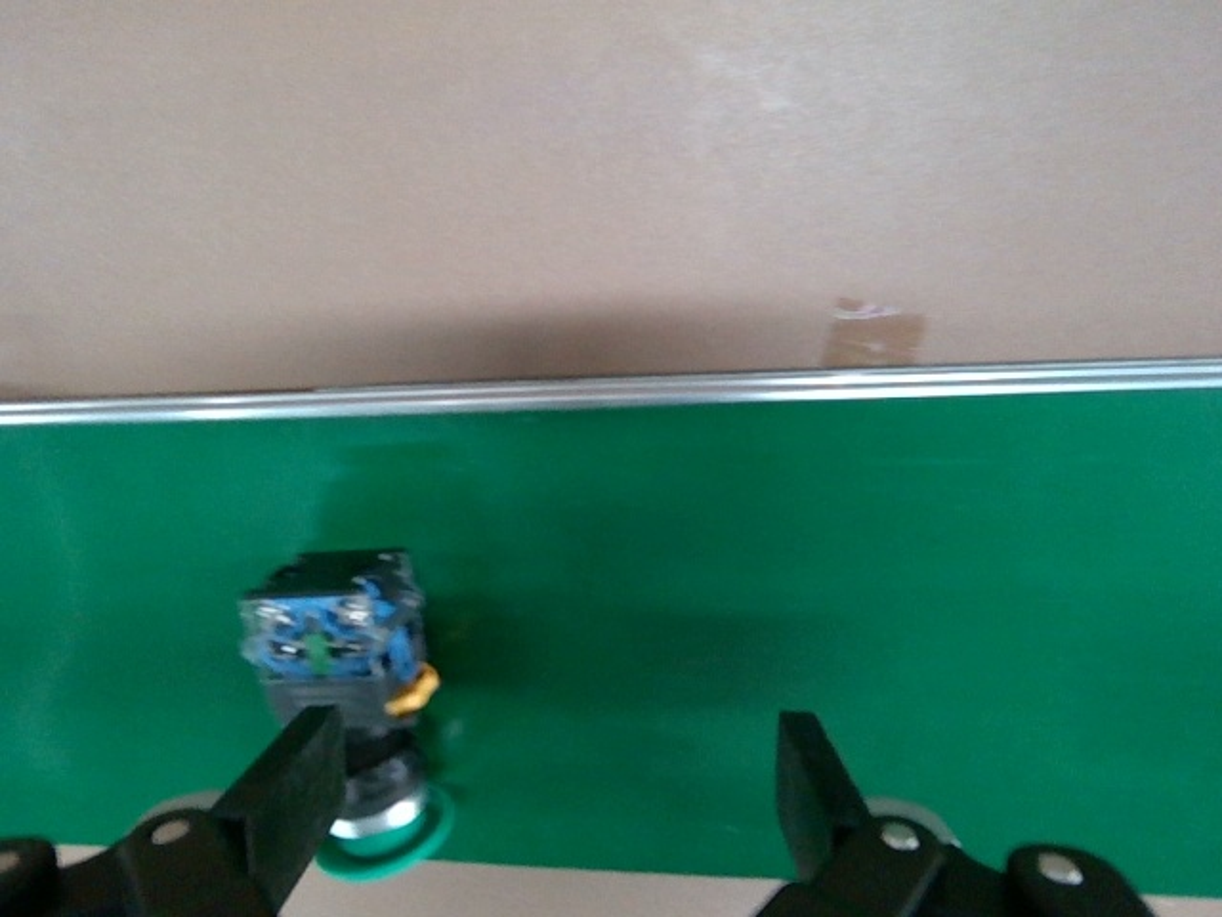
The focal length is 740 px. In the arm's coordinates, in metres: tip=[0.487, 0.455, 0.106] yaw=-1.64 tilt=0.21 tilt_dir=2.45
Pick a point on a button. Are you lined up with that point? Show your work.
Button: at (340, 660)
Going straight down, the gripper lands at: (594, 632)
Gap right in the image ≈ -0.059 m
Gap up in the image ≈ 0.006 m (measured in the arm's xy plane; from this camera angle, the point appears below the landing spot)
Image right, in the arm's axes = (cos(yaw), sin(yaw)) = (cos(-1.64), sin(-1.64)) = (-0.069, -0.998)
Image up, in the arm's axes = (-sin(yaw), cos(yaw)) = (0.998, -0.069)
Move = gap right * image right + gap up * image up = -0.059 * (-0.069, -0.998) + 0.006 * (0.998, -0.069) = (0.010, 0.058) m
Target = tip + move = (0.487, 0.455) + (0.010, 0.058) = (0.497, 0.513) m
Length of the move = sqrt(0.010^2 + 0.058^2) = 0.059 m
Lined up (within 0.02 m)? 0.059 >= 0.02, so no
